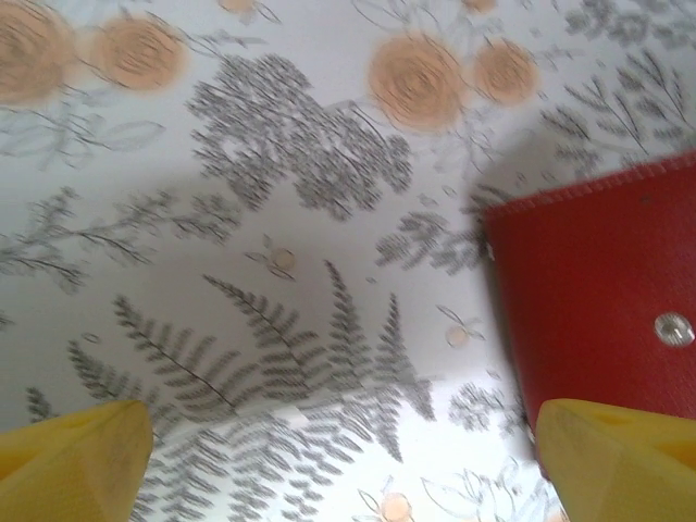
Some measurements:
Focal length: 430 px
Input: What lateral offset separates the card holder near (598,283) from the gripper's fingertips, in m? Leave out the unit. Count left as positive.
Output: -0.080
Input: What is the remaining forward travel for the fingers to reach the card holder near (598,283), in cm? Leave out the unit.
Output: 5.3
